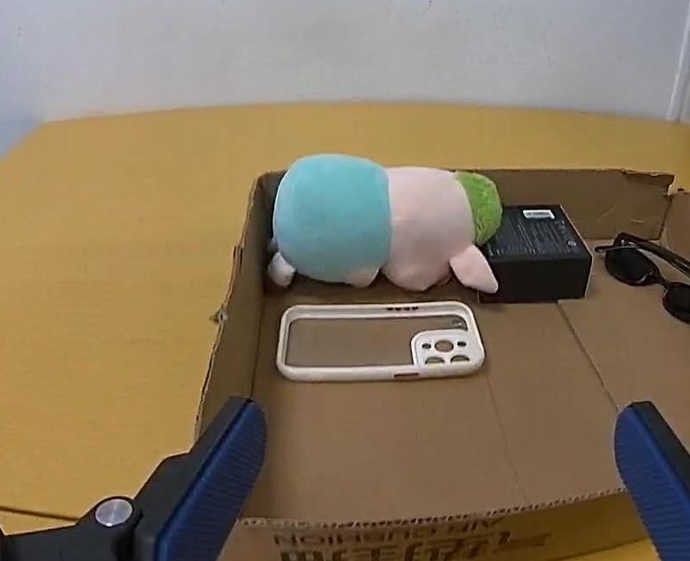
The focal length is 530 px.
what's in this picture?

A gripper's view of a shallow cardboard box on a table, holding a plush toy, a phone case, a black box and sunglasses.

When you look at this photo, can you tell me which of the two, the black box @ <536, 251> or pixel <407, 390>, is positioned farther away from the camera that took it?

black box @ <536, 251>

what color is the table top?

Yellowish-orange

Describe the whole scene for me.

An open cardboard box sits on a yellow table against a pale wall. Inside it are a blue, pink and green plush toy, a white-framed phone case, a black box and a pair of dark sunglasses. Two blue-padded gripper fingers show at the bottom left and right.

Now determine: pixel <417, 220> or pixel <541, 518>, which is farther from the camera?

pixel <417, 220>

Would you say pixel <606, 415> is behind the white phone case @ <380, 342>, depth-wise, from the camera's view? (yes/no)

no

